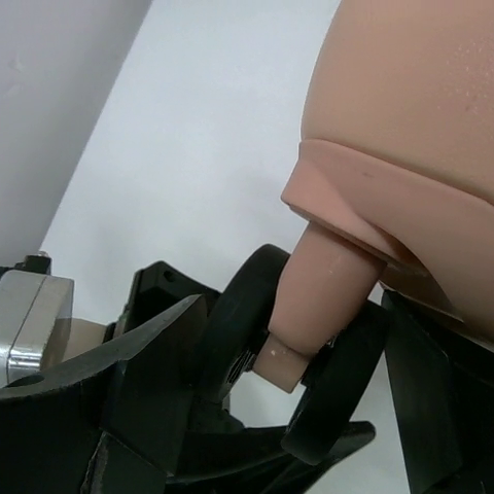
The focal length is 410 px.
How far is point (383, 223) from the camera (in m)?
0.09
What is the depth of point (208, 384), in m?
0.12
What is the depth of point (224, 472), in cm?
16.6
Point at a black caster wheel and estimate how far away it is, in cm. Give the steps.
Position in the image: (337, 380)
Endpoints: (297, 457), (374, 304)
Apparent size = sqrt((374 - 297)^2 + (457 - 304)^2) = 171 px
Physical size: about 4.8 cm
Distance = focal length * physical size / apparent size = 410 * 4.8 / 171 = 11.5 cm
